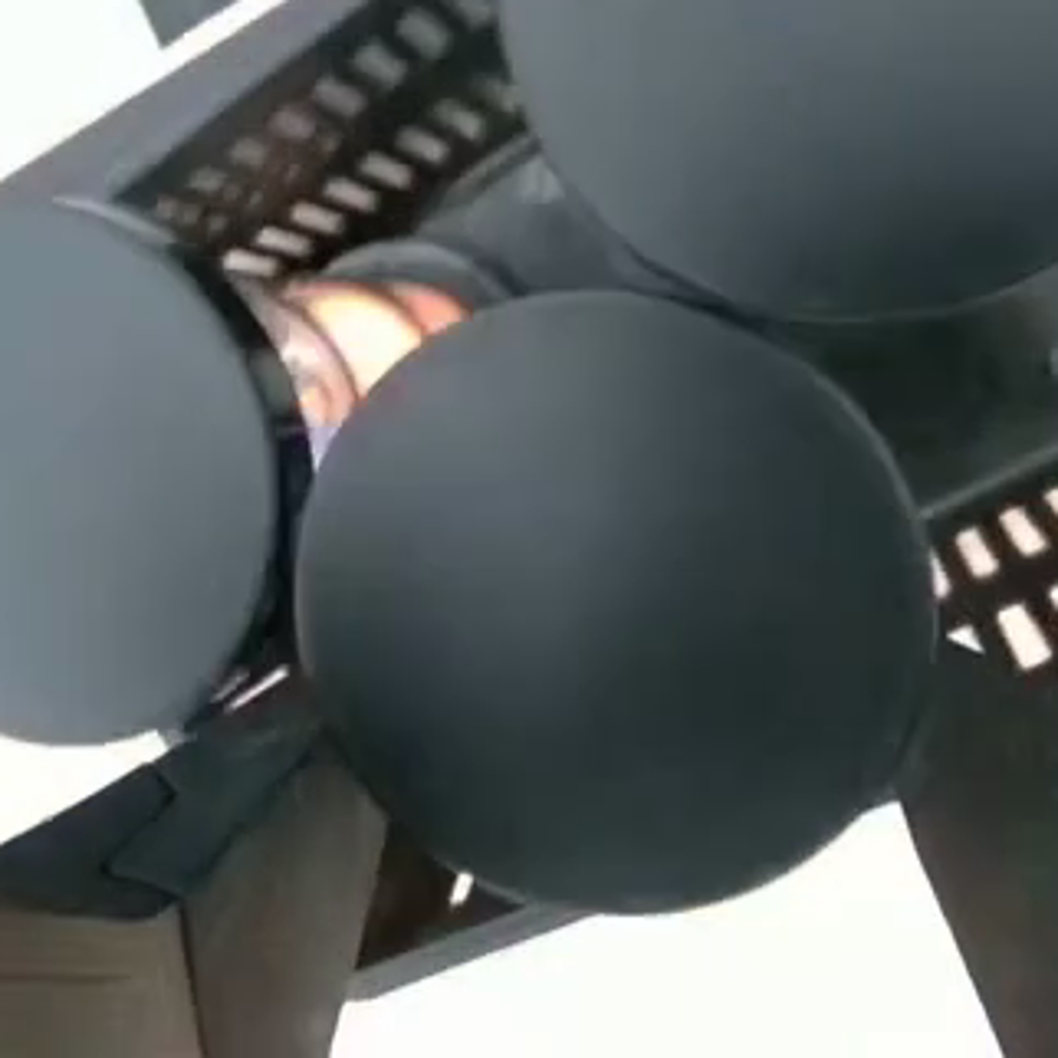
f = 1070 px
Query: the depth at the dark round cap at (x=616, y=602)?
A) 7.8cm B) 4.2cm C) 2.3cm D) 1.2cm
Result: A) 7.8cm
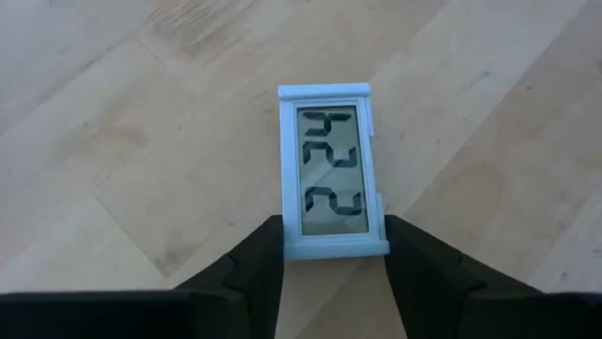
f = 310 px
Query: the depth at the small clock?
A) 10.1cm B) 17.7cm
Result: A) 10.1cm
